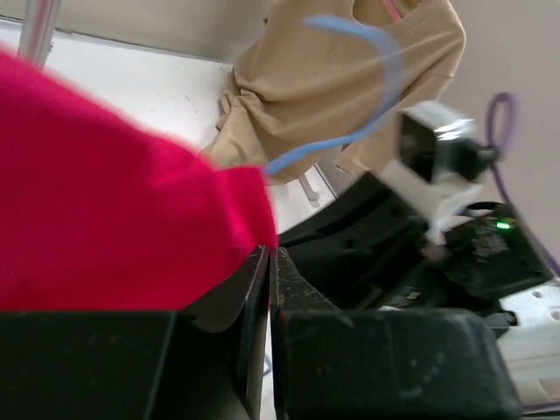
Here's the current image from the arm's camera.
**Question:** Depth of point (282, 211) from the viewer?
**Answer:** ~670 mm

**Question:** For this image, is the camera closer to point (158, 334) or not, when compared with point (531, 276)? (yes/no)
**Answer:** yes

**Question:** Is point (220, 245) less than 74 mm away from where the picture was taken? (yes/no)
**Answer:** no

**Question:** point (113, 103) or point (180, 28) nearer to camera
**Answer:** point (113, 103)

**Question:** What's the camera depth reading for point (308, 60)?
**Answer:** ~645 mm

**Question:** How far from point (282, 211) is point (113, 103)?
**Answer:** ~344 mm

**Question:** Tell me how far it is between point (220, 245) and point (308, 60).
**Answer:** ~582 mm

